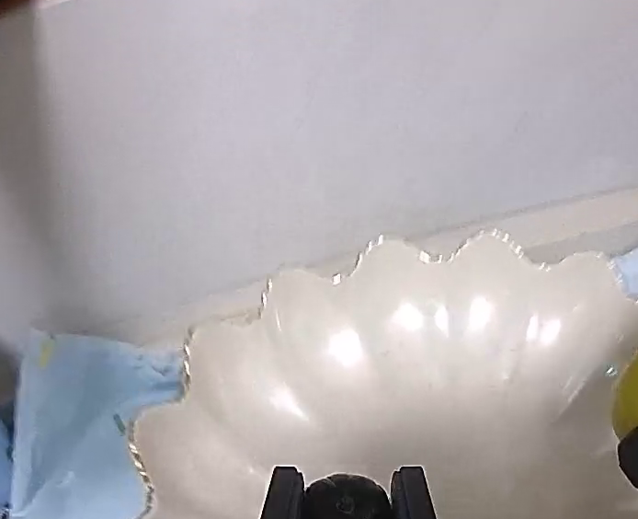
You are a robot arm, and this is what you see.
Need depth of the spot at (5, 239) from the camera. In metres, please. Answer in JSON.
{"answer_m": 0.270}
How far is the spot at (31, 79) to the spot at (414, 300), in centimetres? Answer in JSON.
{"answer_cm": 23.7}
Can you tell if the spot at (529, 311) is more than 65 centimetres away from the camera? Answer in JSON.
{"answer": false}
